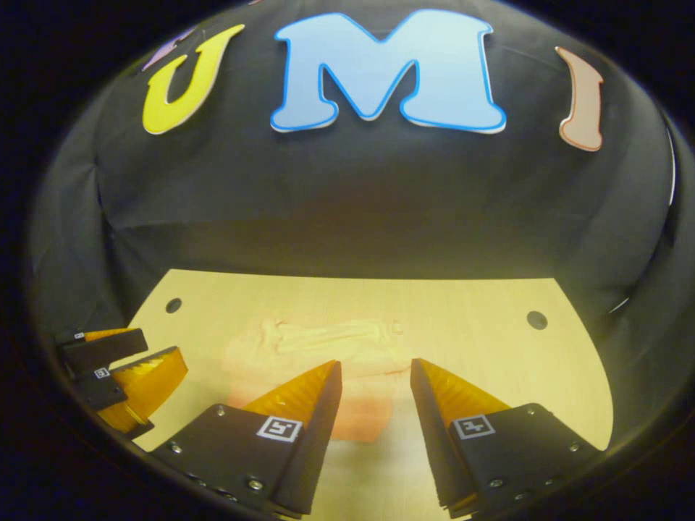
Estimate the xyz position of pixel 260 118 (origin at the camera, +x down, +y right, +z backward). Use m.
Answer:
(-0.305, -0.177, -0.342)

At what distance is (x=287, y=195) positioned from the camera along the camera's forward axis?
0.473 m

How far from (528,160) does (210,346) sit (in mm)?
821

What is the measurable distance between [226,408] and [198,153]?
60.5 centimetres

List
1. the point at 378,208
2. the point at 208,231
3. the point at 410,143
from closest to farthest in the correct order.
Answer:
1. the point at 410,143
2. the point at 378,208
3. the point at 208,231

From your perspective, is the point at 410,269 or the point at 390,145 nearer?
the point at 390,145

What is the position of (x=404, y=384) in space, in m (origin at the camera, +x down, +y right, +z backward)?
(0.269, 0.101, -0.374)

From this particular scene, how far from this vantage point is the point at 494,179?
0.338 metres

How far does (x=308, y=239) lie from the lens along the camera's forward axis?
1.808 feet

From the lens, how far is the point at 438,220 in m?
0.432

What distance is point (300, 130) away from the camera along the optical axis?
34.9 centimetres

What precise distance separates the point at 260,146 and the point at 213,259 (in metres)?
0.482

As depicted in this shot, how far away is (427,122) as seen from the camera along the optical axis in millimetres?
289

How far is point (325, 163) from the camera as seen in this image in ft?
1.307

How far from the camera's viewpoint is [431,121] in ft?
0.936

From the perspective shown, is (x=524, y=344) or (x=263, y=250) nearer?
(x=524, y=344)

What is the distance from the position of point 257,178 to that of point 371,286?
429mm

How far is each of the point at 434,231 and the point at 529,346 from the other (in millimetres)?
389

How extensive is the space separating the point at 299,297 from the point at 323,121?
0.484m

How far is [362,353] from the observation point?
45.0cm

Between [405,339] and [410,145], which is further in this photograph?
[405,339]

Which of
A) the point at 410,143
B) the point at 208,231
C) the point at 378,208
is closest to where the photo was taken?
the point at 410,143

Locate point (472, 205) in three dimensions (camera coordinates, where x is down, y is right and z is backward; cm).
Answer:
(-12.3, 23.8, -39.1)
